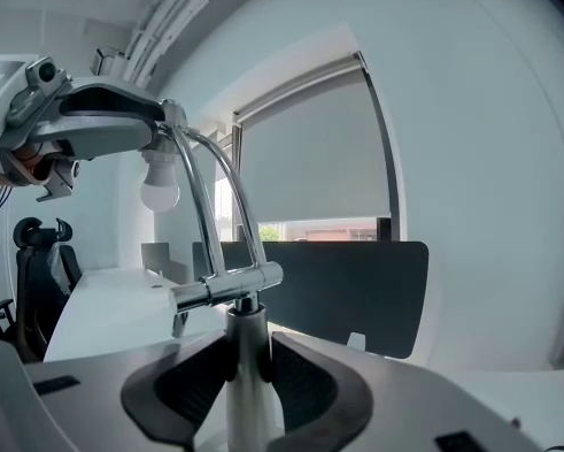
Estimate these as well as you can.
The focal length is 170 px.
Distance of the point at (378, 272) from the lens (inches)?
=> 12.7 in
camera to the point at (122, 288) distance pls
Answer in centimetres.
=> 69.8 cm
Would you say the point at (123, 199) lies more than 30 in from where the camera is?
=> Yep
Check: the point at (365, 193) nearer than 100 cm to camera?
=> Yep
